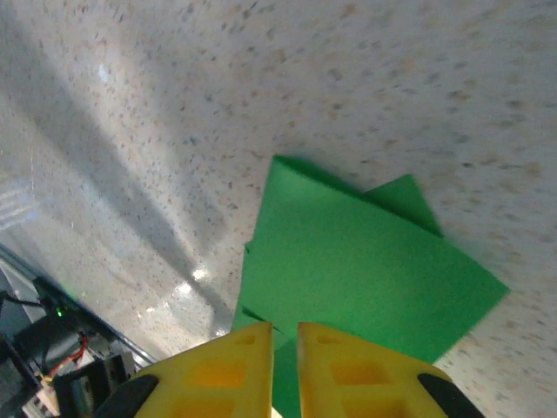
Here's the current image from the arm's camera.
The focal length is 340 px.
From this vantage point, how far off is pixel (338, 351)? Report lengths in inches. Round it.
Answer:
Approx. 3 inches
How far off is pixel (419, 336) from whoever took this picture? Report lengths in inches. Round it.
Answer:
Approx. 5 inches
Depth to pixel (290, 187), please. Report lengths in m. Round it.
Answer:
Approx. 0.14 meters
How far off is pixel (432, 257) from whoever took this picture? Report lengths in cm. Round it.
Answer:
Approx. 12 centimeters
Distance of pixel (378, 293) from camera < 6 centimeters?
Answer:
No
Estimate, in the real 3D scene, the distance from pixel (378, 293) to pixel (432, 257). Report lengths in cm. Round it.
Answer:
Approx. 3 centimeters
